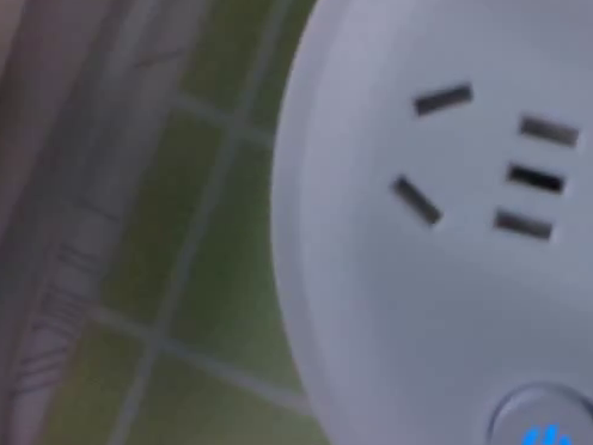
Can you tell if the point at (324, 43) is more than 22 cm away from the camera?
No
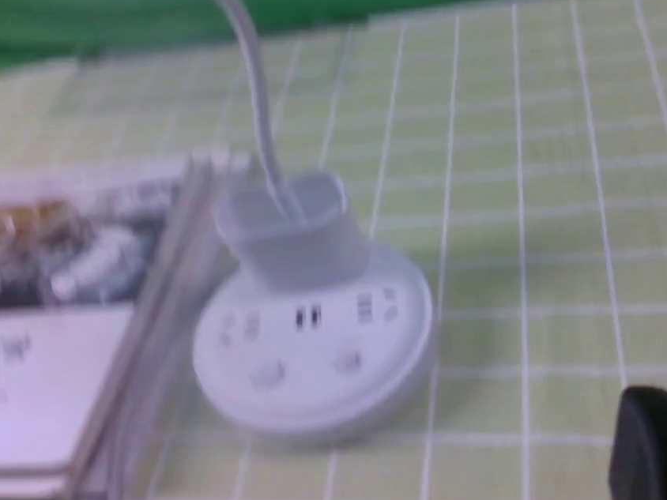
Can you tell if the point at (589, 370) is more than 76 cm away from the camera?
No
